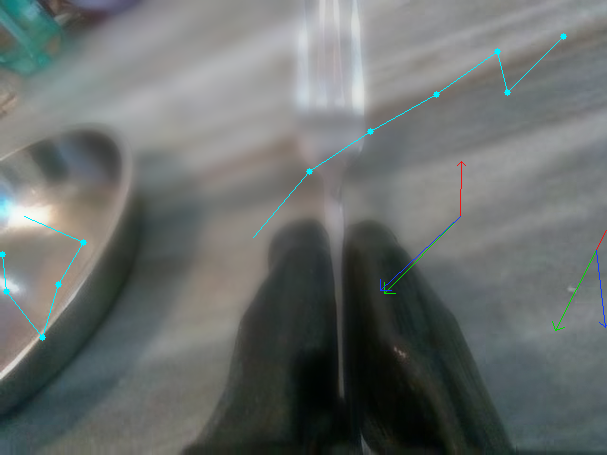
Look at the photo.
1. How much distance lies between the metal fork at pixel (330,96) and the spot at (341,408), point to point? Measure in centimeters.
approx 10.9 centimeters
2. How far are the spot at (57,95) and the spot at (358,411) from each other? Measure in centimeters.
roughly 35.5 centimeters
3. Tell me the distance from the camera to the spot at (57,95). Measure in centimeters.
It's about 31.8 centimeters away.
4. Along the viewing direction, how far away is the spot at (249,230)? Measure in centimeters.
Depth: 13.8 centimeters.
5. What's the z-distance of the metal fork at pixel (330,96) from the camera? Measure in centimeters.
Close to 14.3 centimeters.
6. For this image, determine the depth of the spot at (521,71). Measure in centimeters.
13.8 centimeters from the camera.
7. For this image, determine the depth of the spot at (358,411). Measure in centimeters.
Estimated at 7.3 centimeters.
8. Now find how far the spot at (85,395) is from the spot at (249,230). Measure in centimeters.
roughly 7.3 centimeters
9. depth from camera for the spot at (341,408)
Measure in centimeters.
Approximately 7.2 centimeters.
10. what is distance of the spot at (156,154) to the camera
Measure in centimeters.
Somewhere near 19.6 centimeters.
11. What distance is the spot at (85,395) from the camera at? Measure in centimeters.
Approximately 11.9 centimeters.
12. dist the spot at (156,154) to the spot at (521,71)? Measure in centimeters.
About 16.5 centimeters.
